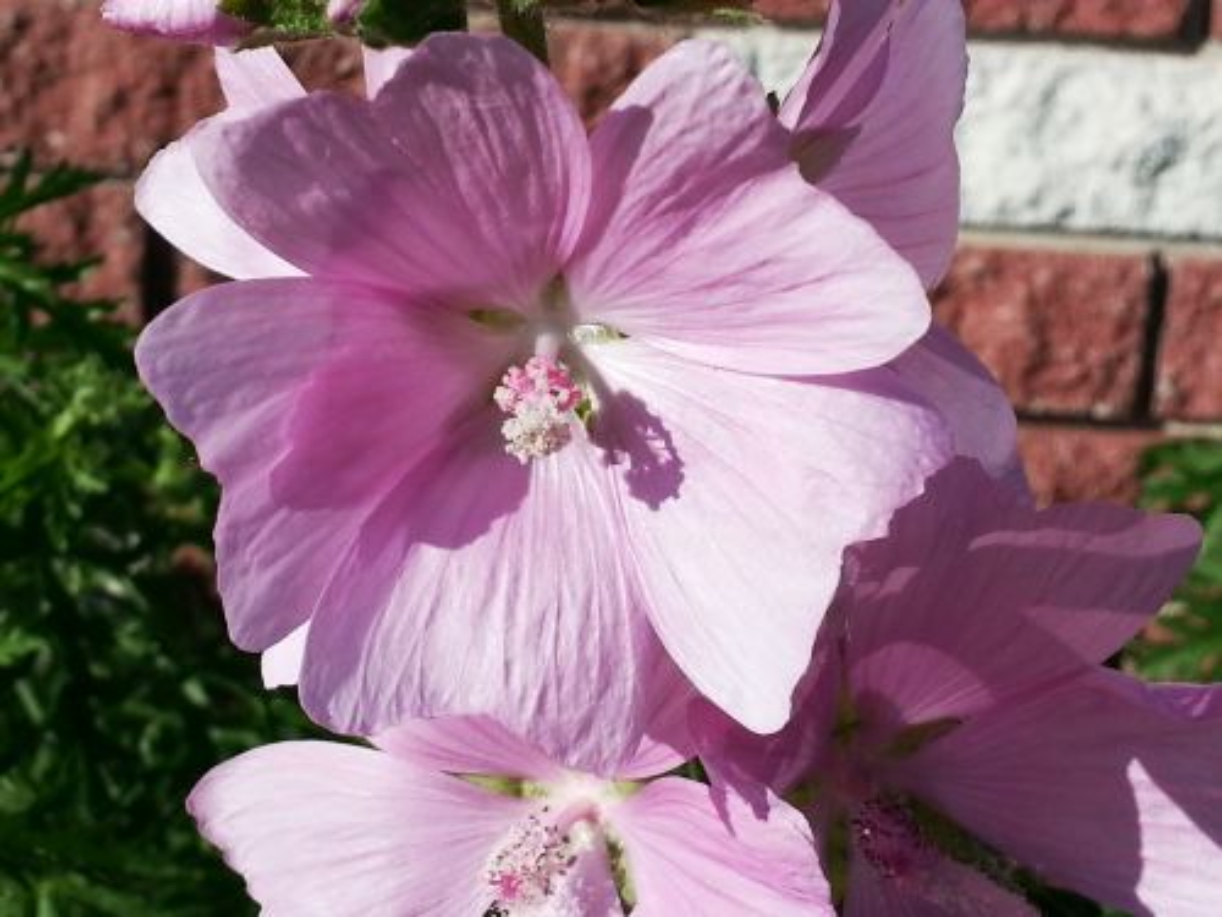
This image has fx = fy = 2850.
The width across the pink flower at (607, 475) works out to 0.061 m.
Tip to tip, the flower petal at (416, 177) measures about 0.029 m.
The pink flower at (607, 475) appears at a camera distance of 0.241 m.
